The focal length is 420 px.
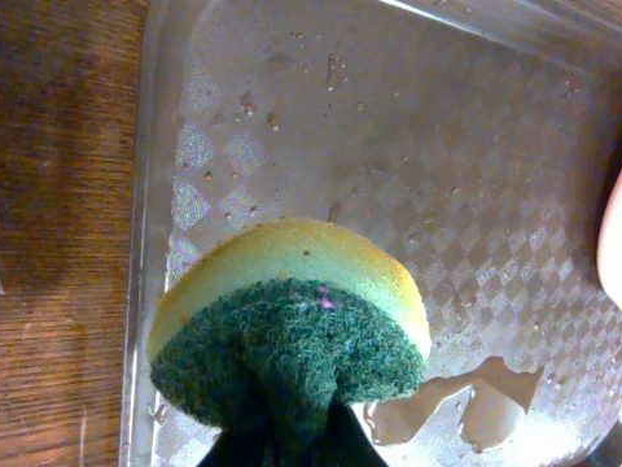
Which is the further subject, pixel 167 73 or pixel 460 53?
pixel 460 53

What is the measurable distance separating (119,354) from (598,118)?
0.823ft

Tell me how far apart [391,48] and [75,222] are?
0.120 meters

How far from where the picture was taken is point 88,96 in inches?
4.41

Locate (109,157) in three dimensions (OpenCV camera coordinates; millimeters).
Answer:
(-58, -22, 119)

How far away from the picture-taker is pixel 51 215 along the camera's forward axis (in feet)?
0.379

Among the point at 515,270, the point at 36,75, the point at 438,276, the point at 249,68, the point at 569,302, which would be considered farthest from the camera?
the point at 569,302

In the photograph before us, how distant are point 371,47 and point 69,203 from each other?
110mm

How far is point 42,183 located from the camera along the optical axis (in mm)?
112

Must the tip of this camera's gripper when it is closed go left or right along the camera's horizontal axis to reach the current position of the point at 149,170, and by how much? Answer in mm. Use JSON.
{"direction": "left", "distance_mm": 44}

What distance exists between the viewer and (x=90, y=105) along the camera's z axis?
4.44 inches

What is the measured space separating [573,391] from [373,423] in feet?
0.604

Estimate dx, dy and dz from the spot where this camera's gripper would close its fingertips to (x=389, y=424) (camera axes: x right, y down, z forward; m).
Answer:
(0.044, 0.063, 0.119)

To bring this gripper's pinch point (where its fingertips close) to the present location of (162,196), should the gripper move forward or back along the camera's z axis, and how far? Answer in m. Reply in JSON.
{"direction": "forward", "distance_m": 0.033}

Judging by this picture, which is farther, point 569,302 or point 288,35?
point 569,302

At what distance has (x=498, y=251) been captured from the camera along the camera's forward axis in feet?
0.703

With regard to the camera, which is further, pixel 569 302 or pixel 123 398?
pixel 569 302

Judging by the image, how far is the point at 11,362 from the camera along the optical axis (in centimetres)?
12.1

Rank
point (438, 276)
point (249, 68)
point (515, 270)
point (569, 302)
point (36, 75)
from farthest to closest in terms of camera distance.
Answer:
point (569, 302) → point (515, 270) → point (438, 276) → point (249, 68) → point (36, 75)

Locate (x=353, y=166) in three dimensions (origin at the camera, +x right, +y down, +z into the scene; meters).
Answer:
(0.016, -0.025, 0.158)

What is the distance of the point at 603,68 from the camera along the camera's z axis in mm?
212

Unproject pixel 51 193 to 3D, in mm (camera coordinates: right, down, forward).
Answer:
(-72, -11, 114)

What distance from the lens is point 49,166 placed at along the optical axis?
4.41 inches

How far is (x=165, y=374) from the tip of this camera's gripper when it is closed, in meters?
0.028

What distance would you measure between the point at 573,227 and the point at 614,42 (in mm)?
96

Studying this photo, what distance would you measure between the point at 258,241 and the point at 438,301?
0.463 feet

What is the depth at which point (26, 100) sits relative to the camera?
10.5 cm
